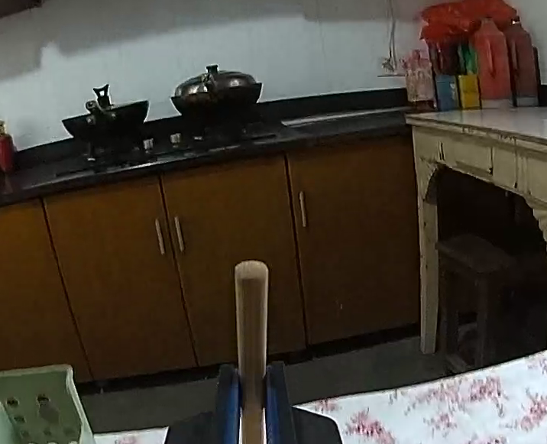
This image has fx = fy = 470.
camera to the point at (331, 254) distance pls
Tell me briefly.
It's 5.0 ft away.
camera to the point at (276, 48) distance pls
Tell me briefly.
It's 6.2 ft away.
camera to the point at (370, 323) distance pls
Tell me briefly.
It's 5.3 ft away.
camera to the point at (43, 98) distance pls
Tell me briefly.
It's 5.9 ft away.
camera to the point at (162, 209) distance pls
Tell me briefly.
It's 4.6 ft away.
